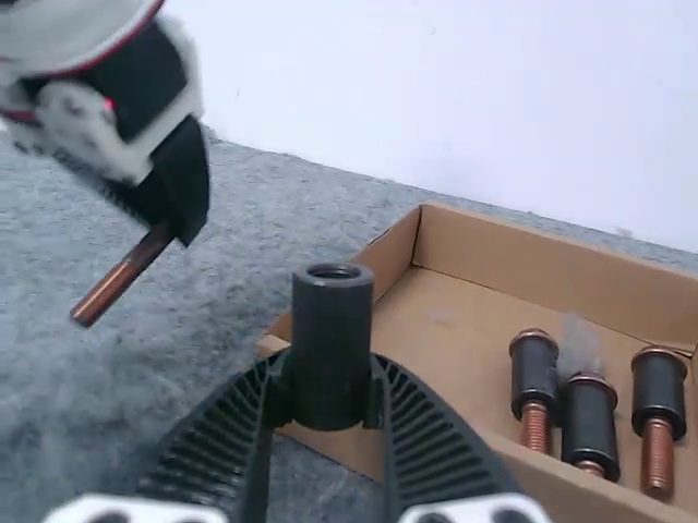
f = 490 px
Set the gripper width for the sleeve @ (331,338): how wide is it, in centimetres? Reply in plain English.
The real-world width of the sleeve @ (331,338) is close to 1.8 centimetres.
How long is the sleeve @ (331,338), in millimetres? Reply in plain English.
In real life, the sleeve @ (331,338) is about 38 millimetres long.
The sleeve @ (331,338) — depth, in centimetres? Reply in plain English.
The distance from the camera to the sleeve @ (331,338) is 10.8 centimetres.
